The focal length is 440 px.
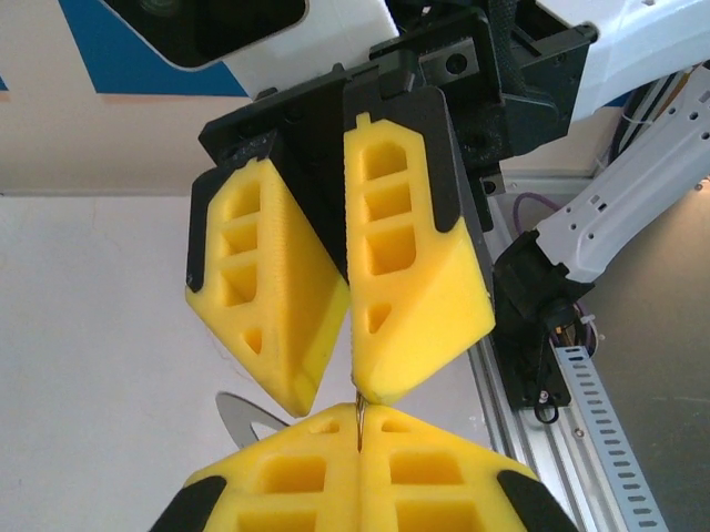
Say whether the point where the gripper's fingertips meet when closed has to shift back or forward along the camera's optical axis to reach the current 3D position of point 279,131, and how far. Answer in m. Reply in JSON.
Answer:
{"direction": "forward", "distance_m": 0.036}

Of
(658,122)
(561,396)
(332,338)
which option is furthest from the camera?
(561,396)

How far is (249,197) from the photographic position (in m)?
0.117

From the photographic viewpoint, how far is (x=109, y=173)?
69.0cm

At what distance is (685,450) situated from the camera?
46.8cm

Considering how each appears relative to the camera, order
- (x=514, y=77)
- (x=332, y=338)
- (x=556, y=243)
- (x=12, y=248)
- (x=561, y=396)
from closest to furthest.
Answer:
(x=332, y=338) < (x=514, y=77) < (x=556, y=243) < (x=561, y=396) < (x=12, y=248)

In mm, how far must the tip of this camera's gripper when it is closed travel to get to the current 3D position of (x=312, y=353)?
24

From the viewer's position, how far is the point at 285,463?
0.072m

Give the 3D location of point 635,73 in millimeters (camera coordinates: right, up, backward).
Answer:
(152, 104, -235)

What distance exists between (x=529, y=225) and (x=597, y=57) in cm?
48.3

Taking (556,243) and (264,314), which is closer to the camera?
(264,314)

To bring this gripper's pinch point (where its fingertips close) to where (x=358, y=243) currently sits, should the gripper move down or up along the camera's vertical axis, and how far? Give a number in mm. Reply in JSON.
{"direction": "up", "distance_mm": 40}

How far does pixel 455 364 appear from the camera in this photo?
1.679 feet

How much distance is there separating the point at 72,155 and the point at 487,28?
0.724m

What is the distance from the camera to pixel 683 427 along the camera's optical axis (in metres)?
0.484

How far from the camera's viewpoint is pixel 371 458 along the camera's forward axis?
68 millimetres

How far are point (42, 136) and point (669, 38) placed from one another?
0.747m

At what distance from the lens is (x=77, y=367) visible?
0.476 metres

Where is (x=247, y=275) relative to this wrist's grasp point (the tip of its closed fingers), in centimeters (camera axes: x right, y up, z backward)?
(-2.8, 3.2, -1.3)

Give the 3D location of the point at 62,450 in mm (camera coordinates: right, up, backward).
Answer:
(-286, -181, -422)

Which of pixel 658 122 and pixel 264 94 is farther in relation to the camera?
pixel 658 122

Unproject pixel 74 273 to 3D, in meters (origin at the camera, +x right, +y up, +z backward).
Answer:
(-0.360, -0.010, -0.554)

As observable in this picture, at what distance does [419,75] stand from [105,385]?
1.595ft

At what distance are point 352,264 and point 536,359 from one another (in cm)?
47.1

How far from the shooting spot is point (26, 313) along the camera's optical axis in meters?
0.513

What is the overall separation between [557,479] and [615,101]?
1.800 ft
